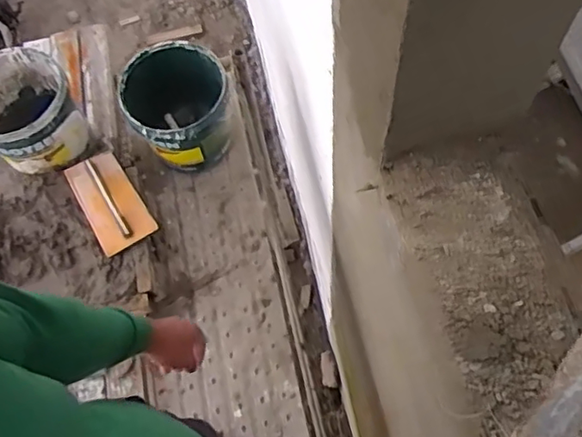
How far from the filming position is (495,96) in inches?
32.11

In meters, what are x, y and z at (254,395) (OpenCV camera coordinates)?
(-0.098, 0.476, 1.561)

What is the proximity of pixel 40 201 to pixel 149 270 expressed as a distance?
408 millimetres

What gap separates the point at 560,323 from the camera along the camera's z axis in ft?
2.518

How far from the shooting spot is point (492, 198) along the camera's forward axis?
84.1 cm

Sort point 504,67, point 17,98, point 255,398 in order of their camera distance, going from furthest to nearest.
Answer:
point 17,98 → point 255,398 → point 504,67

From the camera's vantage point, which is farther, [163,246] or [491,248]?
[163,246]

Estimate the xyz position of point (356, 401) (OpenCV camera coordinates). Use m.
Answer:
(0.229, 0.634, 2.002)

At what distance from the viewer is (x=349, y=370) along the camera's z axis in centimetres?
199.1

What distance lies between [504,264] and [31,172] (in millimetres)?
1422

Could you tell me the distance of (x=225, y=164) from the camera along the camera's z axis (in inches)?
72.30

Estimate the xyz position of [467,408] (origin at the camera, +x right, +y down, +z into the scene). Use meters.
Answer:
(0.227, 0.244, 0.737)

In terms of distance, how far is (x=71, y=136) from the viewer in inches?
67.64

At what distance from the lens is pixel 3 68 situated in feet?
5.536

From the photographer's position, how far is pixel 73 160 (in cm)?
177.8

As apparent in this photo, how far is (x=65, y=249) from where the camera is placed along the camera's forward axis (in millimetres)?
1664

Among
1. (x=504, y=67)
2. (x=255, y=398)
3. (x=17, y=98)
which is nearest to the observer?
(x=504, y=67)

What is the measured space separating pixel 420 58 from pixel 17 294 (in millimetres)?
518

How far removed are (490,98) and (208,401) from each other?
1.118m

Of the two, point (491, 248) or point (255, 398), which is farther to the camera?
point (255, 398)

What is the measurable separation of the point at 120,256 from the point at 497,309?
3.679ft

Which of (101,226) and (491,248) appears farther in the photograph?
(101,226)

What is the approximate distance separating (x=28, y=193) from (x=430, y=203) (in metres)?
1.294
